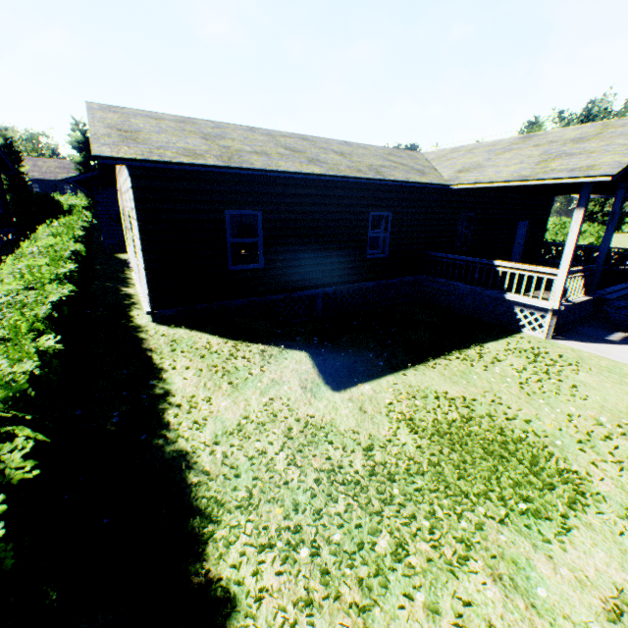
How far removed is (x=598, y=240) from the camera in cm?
3022

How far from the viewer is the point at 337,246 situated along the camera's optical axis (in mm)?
10477

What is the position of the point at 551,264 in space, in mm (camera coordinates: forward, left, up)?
(16812, -12741, 2653)

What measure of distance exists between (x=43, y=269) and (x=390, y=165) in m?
10.9

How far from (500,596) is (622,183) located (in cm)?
1161

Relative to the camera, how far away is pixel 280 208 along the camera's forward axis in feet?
29.7

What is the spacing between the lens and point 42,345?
13.9 ft

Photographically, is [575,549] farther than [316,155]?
No

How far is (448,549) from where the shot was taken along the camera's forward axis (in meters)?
3.54

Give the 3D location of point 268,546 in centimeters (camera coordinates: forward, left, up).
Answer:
(351, 51, -260)

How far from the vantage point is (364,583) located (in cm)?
321

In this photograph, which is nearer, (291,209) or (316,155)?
(291,209)

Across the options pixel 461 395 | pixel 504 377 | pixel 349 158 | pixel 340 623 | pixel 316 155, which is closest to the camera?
pixel 340 623

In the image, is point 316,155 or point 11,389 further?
point 316,155

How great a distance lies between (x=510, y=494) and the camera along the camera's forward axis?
166 inches

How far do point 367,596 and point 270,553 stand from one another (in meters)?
1.08

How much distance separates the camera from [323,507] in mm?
4008

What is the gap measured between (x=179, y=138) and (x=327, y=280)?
5.77 meters

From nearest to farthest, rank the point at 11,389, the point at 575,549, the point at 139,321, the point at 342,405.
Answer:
the point at 11,389 < the point at 575,549 < the point at 342,405 < the point at 139,321

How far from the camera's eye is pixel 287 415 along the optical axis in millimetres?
5652

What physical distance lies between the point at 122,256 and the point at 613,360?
22285mm

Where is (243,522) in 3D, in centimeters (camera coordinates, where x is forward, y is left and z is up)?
(380, 85, -252)

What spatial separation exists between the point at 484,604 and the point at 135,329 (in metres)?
8.09
